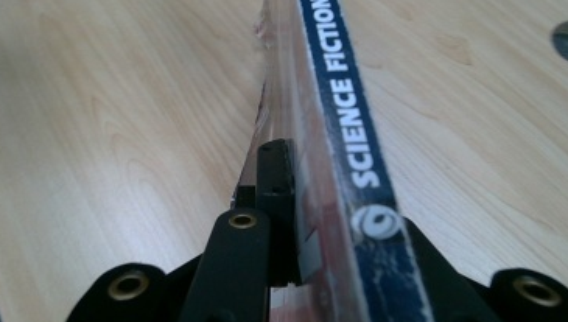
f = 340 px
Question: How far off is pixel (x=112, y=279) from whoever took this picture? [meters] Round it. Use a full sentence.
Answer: The camera is separated from pixel (x=112, y=279) by 0.06 meters.

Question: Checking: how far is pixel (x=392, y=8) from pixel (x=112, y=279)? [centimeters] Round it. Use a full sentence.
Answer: Going straight from pixel (x=392, y=8) to pixel (x=112, y=279) covers 34 centimeters.

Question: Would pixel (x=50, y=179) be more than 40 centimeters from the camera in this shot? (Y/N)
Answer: N

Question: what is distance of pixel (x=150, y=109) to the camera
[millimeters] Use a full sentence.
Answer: The camera is separated from pixel (x=150, y=109) by 296 millimeters.

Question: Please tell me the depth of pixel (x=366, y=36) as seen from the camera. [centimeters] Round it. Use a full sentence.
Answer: Pixel (x=366, y=36) sits 32 centimeters from the camera.

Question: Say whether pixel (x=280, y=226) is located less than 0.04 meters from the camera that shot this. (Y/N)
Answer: N

